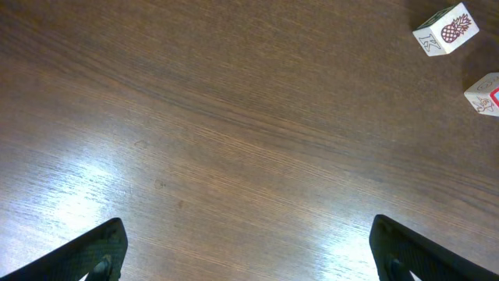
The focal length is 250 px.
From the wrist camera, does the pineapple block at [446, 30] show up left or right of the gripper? right
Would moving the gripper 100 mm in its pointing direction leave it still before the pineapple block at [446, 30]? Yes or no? yes
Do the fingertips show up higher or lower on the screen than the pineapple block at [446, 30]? lower
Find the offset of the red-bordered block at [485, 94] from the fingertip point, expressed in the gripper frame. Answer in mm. right by 218 mm / up by 9 mm / forward by 157 mm
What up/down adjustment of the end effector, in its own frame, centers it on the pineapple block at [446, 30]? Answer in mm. up by 63 mm
